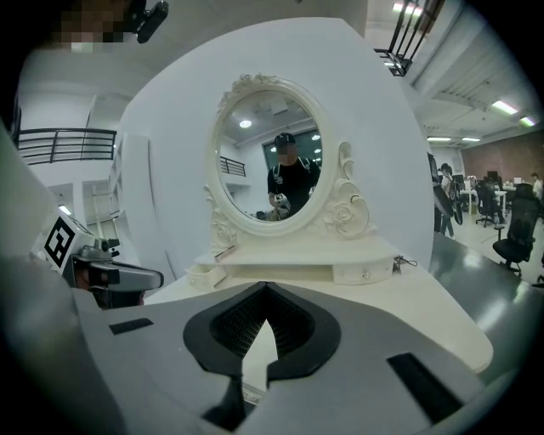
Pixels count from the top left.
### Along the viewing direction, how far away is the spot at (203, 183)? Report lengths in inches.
About 24.5 inches.

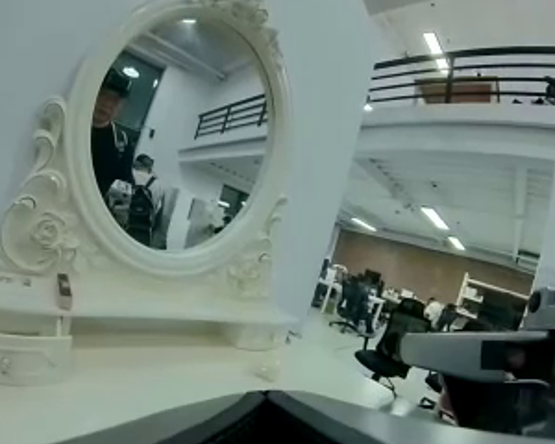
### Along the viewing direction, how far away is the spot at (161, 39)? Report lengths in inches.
About 21.1 inches.

